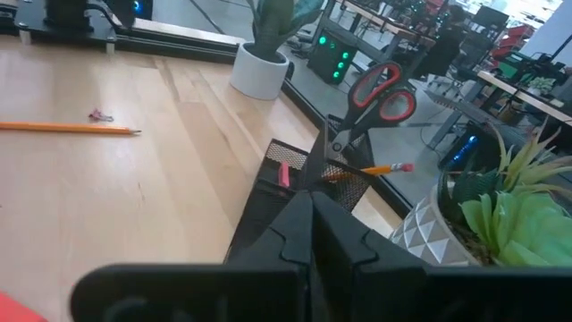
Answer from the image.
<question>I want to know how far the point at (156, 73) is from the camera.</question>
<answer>48.6 cm.</answer>
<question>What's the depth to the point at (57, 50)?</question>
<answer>43.5 cm.</answer>
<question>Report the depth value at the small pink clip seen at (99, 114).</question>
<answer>35.6 cm.</answer>
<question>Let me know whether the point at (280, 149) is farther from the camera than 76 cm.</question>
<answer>No.</answer>
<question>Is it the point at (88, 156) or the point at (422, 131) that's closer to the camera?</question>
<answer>The point at (88, 156).</answer>
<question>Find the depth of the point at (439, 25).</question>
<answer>325.7 cm.</answer>
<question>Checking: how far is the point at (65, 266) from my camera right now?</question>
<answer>21.4 cm.</answer>
